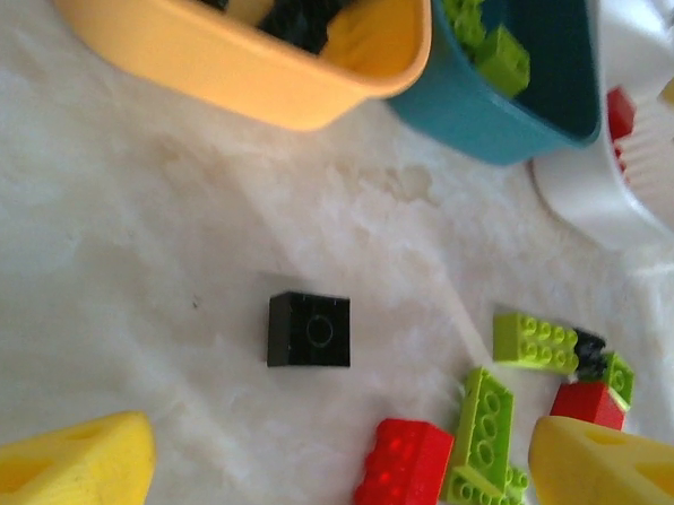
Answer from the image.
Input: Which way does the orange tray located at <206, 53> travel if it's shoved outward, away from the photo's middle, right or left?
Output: left
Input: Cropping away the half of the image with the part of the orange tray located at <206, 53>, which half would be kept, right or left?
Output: right
